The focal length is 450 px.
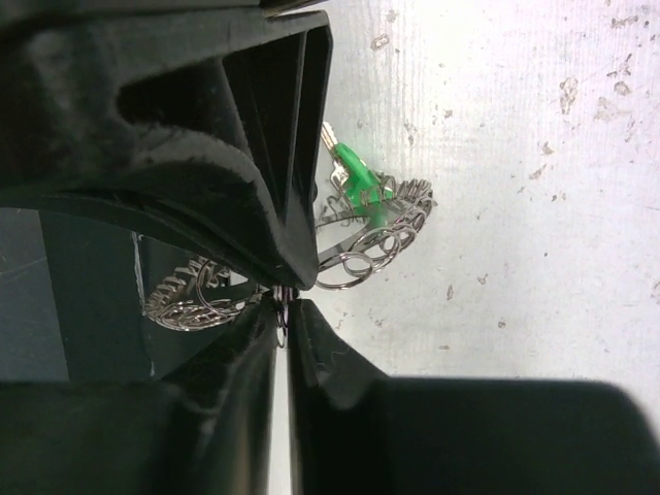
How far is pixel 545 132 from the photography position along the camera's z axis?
300mm

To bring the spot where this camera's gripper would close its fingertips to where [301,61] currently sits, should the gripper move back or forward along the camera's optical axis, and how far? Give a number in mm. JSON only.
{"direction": "back", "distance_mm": 49}

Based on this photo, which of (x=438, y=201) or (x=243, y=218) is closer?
(x=243, y=218)

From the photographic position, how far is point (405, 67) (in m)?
0.29

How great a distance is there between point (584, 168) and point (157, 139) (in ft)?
1.05

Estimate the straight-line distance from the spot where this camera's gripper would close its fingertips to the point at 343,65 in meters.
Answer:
0.20

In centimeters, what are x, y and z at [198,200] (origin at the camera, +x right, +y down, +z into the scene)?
(-2.4, -0.8, 7.9)

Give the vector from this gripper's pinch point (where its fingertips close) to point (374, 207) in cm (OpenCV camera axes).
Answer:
(4.5, -4.4, 14.8)

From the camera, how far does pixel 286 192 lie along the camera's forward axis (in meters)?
0.11

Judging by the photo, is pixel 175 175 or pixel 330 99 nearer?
pixel 175 175

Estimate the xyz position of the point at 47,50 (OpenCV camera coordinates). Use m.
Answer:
(-0.023, -0.016, 0.034)

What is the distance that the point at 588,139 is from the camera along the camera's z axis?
301 millimetres

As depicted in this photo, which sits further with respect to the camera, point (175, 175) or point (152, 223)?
point (152, 223)

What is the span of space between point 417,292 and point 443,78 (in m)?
0.14

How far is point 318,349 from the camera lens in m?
0.09

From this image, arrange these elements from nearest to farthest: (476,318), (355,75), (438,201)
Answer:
(355,75)
(438,201)
(476,318)

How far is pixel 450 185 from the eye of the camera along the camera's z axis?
1.008 feet

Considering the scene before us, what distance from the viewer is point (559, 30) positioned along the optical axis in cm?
28.5

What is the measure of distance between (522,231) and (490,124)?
7.6cm

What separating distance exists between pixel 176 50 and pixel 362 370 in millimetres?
62

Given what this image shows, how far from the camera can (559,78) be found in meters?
0.29

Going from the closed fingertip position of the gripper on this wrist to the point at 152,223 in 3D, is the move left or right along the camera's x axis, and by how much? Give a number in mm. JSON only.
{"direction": "left", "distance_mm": 21}

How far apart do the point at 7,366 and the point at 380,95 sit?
0.35m

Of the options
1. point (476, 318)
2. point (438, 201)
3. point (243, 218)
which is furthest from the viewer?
point (476, 318)

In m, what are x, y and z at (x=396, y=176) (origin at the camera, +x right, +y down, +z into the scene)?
(0.044, -0.047, 0.305)

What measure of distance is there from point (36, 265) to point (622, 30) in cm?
42.5

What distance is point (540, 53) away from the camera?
0.29 m
